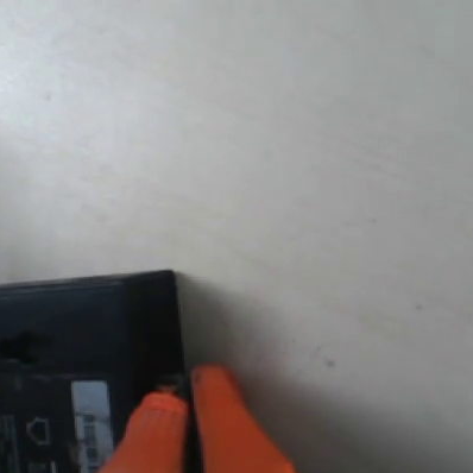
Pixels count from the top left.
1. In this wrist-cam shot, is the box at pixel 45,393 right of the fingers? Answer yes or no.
No.
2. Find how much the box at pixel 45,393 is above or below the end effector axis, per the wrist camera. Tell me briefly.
A correction of 0.9 centimeters up.
